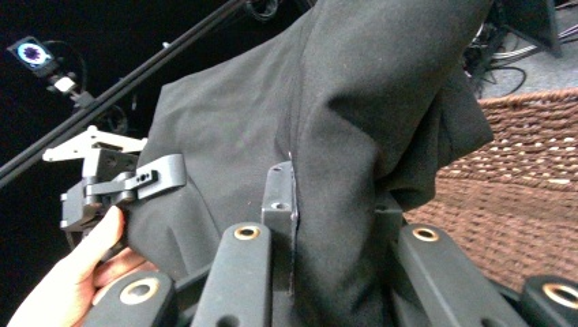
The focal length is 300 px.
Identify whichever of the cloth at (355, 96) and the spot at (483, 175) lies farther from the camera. spot at (483, 175)
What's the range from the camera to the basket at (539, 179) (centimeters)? 31
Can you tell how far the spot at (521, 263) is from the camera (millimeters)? 270
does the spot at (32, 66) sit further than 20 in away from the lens yes
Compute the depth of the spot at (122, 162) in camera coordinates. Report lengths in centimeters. 28
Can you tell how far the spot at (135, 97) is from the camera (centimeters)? 100
